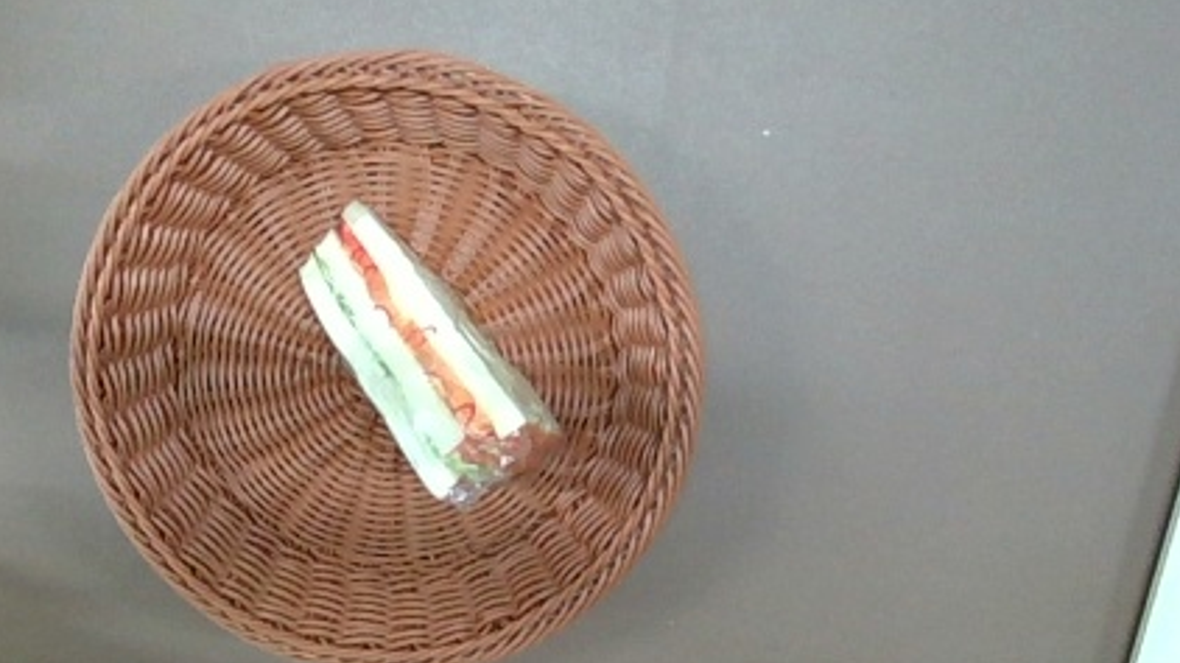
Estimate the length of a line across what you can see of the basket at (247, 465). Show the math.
Real size ~ 28.9 cm
Edge pixels: (74, 362), (700, 362)
Apparent size = 700 - 74 = 626 px
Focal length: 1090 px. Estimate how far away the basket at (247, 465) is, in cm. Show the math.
Distance = focal length * real size / apparent size = 1090 * 28.9 / 626 = 50.3 cm
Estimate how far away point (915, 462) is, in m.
0.563
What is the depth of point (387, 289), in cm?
47.4
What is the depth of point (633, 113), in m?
0.521
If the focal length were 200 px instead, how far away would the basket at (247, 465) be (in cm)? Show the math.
Distance = focal length * real size / apparent size = 200 * 28.9 / 626 = 9.2 cm
